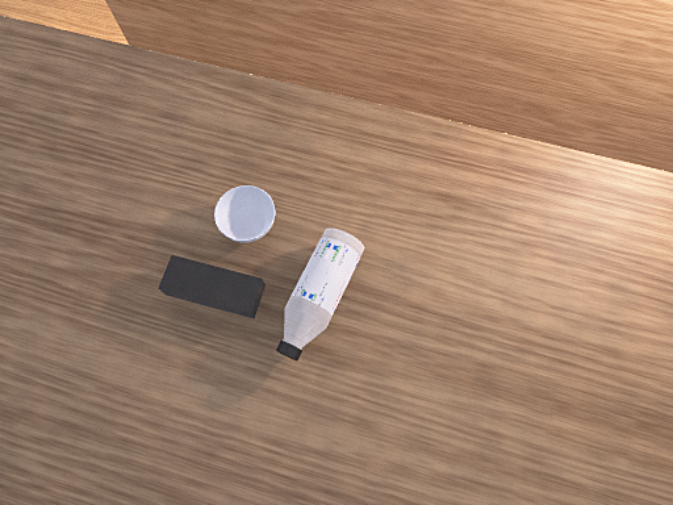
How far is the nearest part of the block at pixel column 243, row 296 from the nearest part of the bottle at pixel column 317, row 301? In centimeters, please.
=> ~3.9 cm
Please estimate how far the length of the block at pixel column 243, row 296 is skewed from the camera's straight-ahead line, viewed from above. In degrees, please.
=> ~74 degrees
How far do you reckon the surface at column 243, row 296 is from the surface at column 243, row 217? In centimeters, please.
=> ~12.4 cm
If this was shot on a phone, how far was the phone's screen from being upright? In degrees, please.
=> ~70 degrees
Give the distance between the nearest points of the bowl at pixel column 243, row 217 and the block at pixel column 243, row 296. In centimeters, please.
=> ~4.0 cm
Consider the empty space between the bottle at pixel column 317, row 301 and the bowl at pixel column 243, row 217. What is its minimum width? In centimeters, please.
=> ~6.7 cm
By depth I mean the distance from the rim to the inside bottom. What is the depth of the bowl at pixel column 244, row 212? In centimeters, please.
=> ~3.0 cm
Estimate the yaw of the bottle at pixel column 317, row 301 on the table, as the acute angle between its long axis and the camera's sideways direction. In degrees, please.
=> ~65 degrees
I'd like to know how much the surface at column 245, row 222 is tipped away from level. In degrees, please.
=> ~0 degrees
